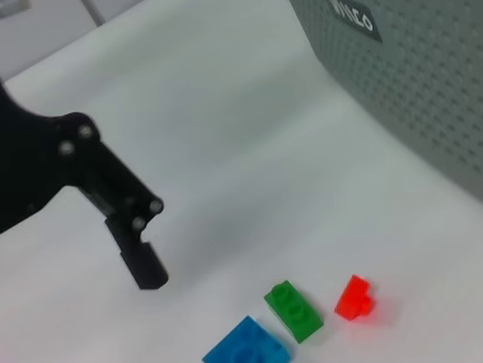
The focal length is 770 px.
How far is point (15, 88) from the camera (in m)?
0.763
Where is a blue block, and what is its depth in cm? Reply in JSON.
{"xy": [249, 357], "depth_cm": 37.1}
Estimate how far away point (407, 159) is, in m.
0.445
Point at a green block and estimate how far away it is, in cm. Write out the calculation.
Position in the image: (284, 299)
Opposite edges: (281, 319), (305, 301)
Size in the image = sqrt((305 - 281)**2 + (319 - 301)**2) = 30 px
Real size ~ 1.5 cm
Depth = focal length * real size / size in the image = 770 * 1.5 / 30 = 38.5 cm
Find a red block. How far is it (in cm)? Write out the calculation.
Position in the image: (355, 303)
Opposite edges: (348, 319), (367, 283)
Size in the image = sqrt((367 - 348)**2 + (319 - 283)**2) = 41 px
Real size ~ 1.9 cm
Depth = focal length * real size / size in the image = 770 * 1.9 / 41 = 35.7 cm
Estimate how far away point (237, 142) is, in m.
0.531
